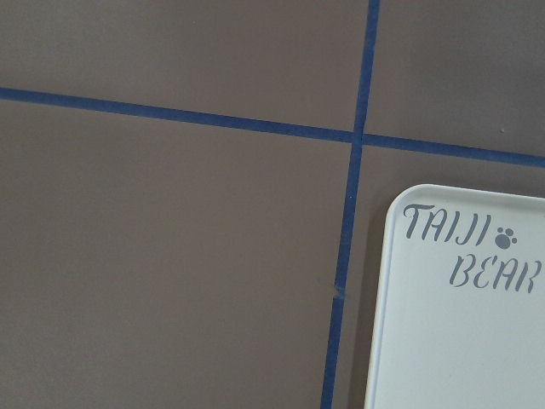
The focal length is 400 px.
What's the distance to pixel (220,336) from the camera position (cm)? No need to be exact. Return JSON. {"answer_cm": 34}
What's the distance to pixel (49,15) from the camera position (cm)? No need to be exact. Return JSON. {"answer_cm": 34}
What's the distance to pixel (285,179) from the camera position (cm)? No need to be exact. Return JSON. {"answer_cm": 35}
What's the distance to pixel (534,336) from the camera position (cm)? No need to be exact. Return JSON. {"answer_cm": 35}
What's the distance to pixel (183,381) from the camera position (cm)? No need to be exact. Return JSON. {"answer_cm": 34}
What's the distance to pixel (427,24) from the camera position (cm)? No need to be exact. Return JSON. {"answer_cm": 35}
